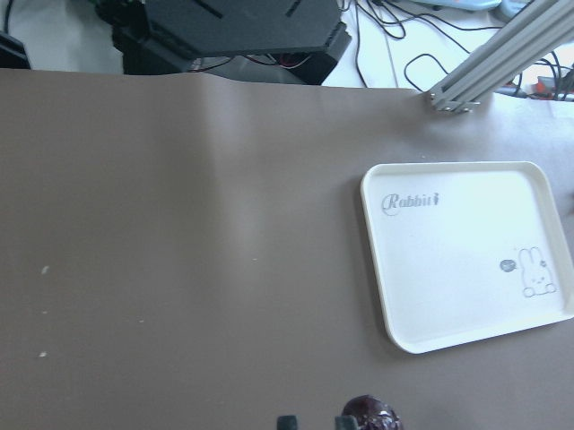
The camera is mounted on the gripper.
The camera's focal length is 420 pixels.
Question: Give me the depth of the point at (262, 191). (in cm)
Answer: 45.9 cm from the camera.

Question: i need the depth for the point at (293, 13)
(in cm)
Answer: Its depth is about 51.6 cm.

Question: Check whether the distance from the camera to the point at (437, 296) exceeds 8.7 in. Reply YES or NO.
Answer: YES

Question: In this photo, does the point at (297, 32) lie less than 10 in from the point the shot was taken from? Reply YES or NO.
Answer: NO

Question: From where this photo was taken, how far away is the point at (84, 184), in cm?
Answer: Approximately 39.9 cm.

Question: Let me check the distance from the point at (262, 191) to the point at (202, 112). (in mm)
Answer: The distance is about 109 mm.

